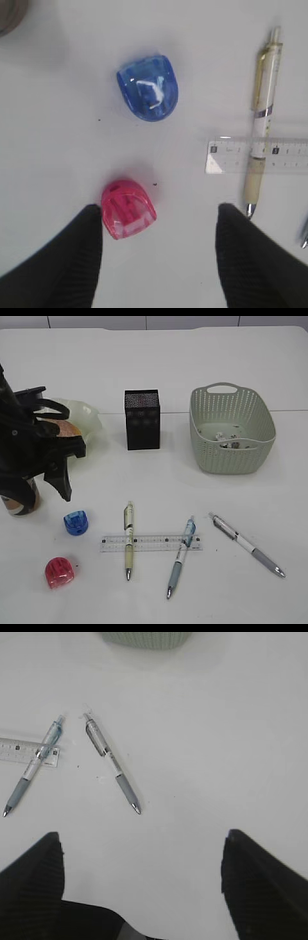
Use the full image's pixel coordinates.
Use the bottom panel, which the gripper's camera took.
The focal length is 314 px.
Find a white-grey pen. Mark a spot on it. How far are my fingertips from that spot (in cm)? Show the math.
Where the fingertips would meet: at (141, 840), depth ≈ 12.1 cm
White-grey pen: at (112, 762), depth ≈ 40.2 cm
Forward = object depth - fingertip depth = 40.2 - 12.1 = 28.1 cm
Right of the fingertips ≈ -4.0 cm
Down from the fingertips ≈ -4.0 cm
Distance = sqrt(forward^2 + right^2 + down^2) = sqrt(28.1^2 + (-4.0)^2 + (-4.0)^2) = 28.7 cm
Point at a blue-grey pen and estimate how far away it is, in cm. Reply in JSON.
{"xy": [33, 767], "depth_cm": 41.0}
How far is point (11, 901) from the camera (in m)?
0.075
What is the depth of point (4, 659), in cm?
43.9
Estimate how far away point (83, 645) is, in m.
0.431
